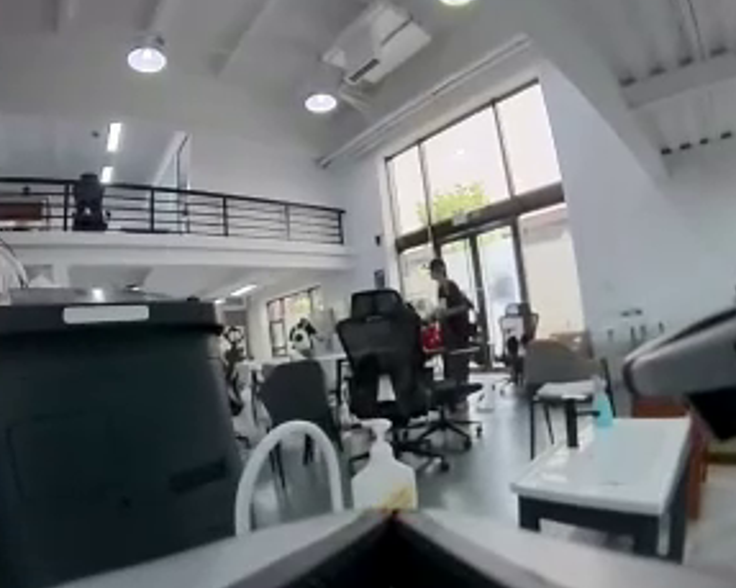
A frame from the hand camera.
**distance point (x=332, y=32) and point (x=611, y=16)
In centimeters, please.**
440 cm.

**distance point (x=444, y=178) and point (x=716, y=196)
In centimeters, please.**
404 cm.

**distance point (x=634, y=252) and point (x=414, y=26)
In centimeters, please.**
415 cm.

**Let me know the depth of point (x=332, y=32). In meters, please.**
5.11 m.

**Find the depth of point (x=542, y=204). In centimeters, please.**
512 cm.

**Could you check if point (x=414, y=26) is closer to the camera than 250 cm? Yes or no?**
No.

